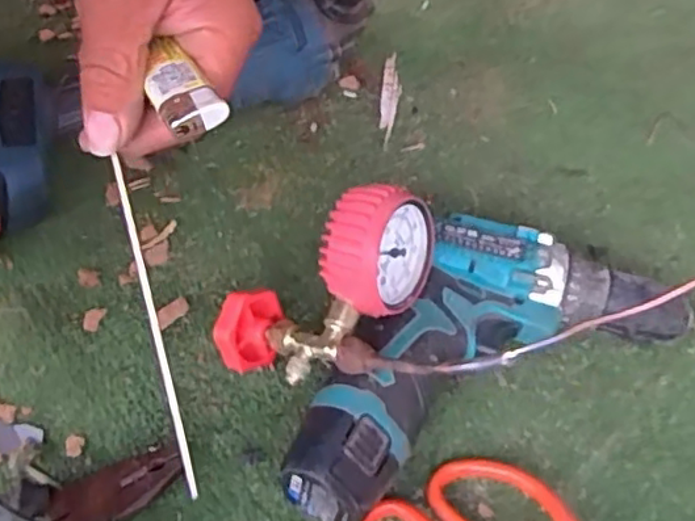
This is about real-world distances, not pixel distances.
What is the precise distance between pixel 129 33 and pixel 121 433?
0.681 feet

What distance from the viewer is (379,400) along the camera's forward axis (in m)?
0.364

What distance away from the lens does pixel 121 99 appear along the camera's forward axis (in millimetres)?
283

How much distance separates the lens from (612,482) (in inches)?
16.25

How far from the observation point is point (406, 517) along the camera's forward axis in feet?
1.227

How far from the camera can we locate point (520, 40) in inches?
24.23

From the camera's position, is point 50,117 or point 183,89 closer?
point 183,89

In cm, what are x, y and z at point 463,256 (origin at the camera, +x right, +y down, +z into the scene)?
(6.4, -0.3, 43.1)

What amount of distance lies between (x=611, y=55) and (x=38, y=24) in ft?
1.488

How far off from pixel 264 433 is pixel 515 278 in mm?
161

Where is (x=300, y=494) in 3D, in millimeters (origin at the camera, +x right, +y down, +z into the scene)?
(-23, 109, 358)

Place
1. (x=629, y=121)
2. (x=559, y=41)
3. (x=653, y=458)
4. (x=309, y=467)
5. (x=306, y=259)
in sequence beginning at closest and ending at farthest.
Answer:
(x=309, y=467), (x=653, y=458), (x=306, y=259), (x=629, y=121), (x=559, y=41)

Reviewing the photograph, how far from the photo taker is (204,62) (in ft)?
0.967

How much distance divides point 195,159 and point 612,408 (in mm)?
301

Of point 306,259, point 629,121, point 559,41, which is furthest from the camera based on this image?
point 559,41

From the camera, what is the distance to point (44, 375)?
0.395 m

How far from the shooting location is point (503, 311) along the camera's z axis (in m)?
0.425

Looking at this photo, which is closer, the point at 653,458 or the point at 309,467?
the point at 309,467

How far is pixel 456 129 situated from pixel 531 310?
7.34 inches

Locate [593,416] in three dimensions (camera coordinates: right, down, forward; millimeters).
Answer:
(133, 85, 433)

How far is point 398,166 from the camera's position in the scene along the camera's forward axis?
536 millimetres

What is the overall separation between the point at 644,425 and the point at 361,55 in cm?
32.7

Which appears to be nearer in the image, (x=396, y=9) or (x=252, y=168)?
(x=252, y=168)
